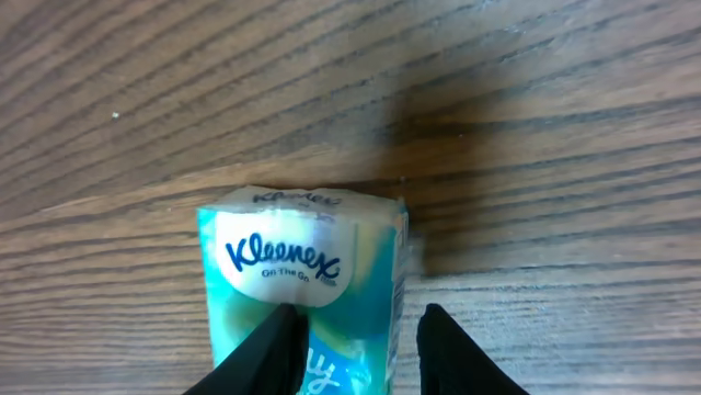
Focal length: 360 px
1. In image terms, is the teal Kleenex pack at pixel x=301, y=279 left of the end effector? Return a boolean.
True
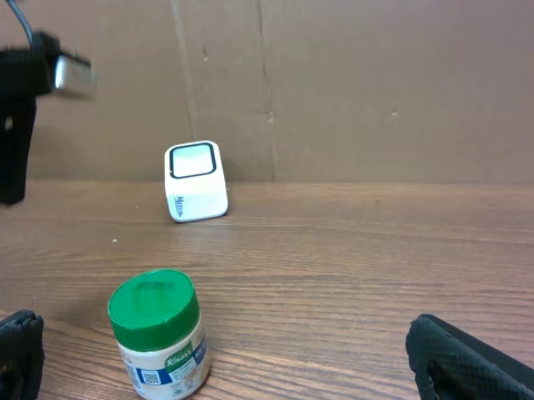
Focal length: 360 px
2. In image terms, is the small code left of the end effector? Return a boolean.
True
